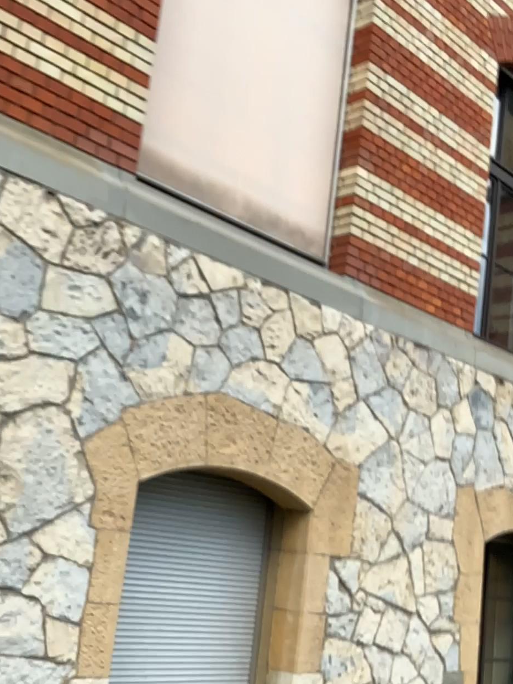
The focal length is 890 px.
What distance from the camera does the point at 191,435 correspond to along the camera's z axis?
478 centimetres

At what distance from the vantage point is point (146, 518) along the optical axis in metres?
4.86

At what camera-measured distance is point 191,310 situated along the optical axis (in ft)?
16.1

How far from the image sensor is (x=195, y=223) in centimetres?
502

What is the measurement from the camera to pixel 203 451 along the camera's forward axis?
481 cm

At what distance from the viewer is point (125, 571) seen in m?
4.77

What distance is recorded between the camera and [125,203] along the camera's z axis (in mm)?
4716

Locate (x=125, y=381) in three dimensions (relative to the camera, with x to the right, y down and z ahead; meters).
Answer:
(-0.67, 0.20, 4.59)

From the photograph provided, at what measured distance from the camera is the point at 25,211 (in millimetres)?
4275

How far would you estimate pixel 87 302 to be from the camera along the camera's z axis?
14.6 ft
